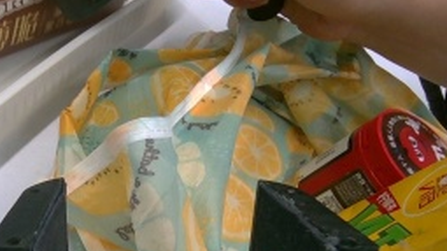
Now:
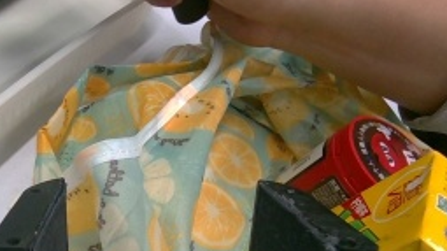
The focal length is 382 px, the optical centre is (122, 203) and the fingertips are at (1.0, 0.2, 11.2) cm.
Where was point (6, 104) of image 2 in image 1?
[27, 87]
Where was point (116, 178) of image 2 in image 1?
[152, 157]
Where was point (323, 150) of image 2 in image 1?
[349, 142]
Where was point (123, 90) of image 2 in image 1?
[146, 75]
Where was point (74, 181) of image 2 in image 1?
[103, 162]
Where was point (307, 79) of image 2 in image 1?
[331, 70]
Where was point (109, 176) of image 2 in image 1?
[145, 155]
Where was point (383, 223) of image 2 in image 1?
[415, 217]
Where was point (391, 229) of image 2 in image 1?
[425, 223]
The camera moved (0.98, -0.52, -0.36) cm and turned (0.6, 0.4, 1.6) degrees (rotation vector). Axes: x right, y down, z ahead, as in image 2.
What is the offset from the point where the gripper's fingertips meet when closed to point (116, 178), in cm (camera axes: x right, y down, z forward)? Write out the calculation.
Match in image 1: (152, 157)
Lens distortion: small
Corrected for the turn = (152, 157) rotated by (-0.6, -0.4, -1.6) degrees = (148, 160)
Parallax in x = 148 - 116 = 32 px
Pixels from centre = 148 - 122 = 26 px
Depth = (focal length × move right - pixels from centre × move ahead) / parallax = (382 × 0.98 - 26 × (-0.36)) / 32 = (374.36 - (-9.36)) / 32 = 383.72 / 32 = 12.0 cm
Right of the camera = (x - centre x) × depth / focal length = (116 - 122) × 12.0 / 382 = -0.2 cm
Down from the camera = (y - centre y) × depth / focal length = (178 - 203) × 12.0 / 382 = -0.8 cm
Offset = (right, down, depth) - fingertips = (-0.2, -0.8, 12.0) - (1.0, 0.2, 11.2) = (-1.2, -1.0, 0.8) cm
Between the fingers? maybe
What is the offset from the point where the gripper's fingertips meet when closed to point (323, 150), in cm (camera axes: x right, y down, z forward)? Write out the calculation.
Match in image 1: (349, 142)
Lens distortion: small
Corrected for the turn = (349, 142) rotated by (-0.6, -0.4, -1.6) degrees = (343, 140)
Parallax in x = 343 - 323 = 20 px
Pixels from centre = 343 - 122 = 221 px
Depth = (focal length × move right - pixels from centre × move ahead) / parallax = (382 × 0.98 - 221 × (-0.36)) / 20 = (374.36 - (-79.56)) / 20 = 453.92 / 20 = 22.7 cm
Right of the camera = (x - centre x) × depth / focal length = (323 - 122) × 22.7 / 382 = 11.9 cm
Down from the camera = (y - centre y) × depth / focal length = (150 - 203) × 22.7 / 382 = -3.1 cm
Offset = (right, down, depth) - fingertips = (11.9, -3.1, 22.7) - (1.0, 0.2, 11.2) = (10.9, -3.3, 11.5) cm
Between the fingers? no
